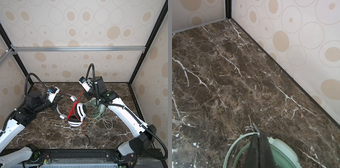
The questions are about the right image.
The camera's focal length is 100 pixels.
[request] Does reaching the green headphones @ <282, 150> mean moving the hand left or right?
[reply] right
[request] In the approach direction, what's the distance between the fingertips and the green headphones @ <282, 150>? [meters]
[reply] about 0.115 meters
